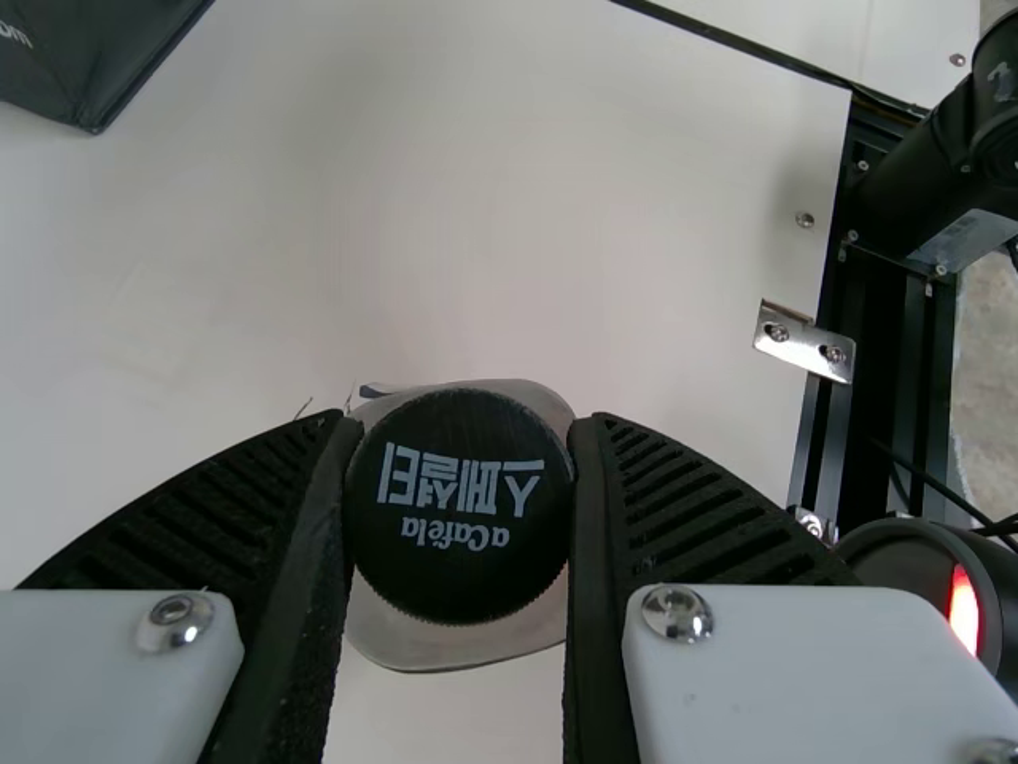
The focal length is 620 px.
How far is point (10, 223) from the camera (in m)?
0.347
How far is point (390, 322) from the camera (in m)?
0.363
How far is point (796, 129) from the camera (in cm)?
46.8
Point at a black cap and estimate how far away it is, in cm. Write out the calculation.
Location: (457, 502)
Edges: (451, 622), (463, 389)
Size in pixels = sqrt((463 - 451)^2 + (622 - 389)^2) = 233 px
Physical size ≈ 3.9 cm
Distance = focal length * physical size / size in pixels = 620 * 3.9 / 233 = 10.4 cm
